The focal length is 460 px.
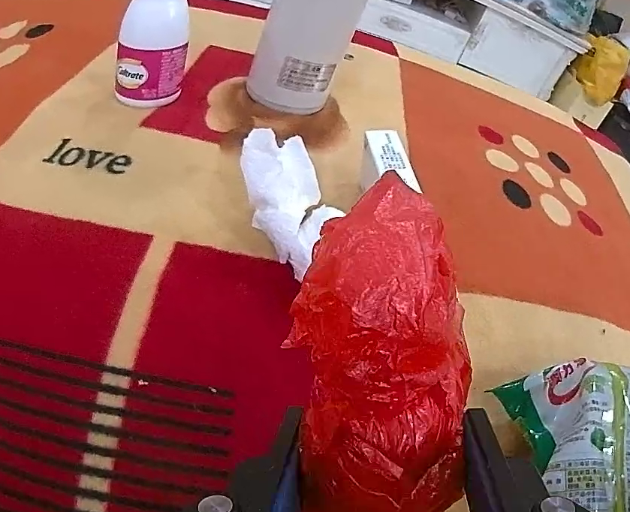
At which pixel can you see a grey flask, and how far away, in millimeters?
[309,16], 283 millimeters

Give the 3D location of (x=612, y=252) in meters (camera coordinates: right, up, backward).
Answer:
(0.246, 0.009, -0.330)

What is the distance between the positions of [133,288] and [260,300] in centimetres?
5.9

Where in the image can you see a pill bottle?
[155, 31]

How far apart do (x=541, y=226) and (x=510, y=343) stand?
129 millimetres

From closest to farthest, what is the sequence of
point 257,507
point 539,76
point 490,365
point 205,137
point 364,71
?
point 257,507
point 490,365
point 205,137
point 364,71
point 539,76

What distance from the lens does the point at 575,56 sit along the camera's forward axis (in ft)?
4.862

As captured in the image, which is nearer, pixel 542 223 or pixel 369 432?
pixel 369 432

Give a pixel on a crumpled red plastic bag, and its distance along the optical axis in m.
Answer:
(384, 362), 0.091 m

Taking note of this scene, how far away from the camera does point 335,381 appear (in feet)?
0.304

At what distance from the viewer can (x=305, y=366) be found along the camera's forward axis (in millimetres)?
192

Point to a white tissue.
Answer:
[283, 189]

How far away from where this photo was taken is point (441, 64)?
0.510m

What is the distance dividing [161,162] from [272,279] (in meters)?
0.104

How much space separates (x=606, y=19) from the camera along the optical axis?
1.549 meters

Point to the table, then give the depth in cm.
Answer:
(16, 287), 18.0 cm

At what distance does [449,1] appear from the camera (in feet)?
5.382

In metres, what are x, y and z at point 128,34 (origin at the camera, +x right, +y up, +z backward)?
(-0.125, 0.145, -0.260)

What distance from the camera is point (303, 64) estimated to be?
0.307 meters

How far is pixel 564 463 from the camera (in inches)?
5.72

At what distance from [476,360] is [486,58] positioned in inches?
66.59

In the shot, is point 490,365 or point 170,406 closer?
point 170,406
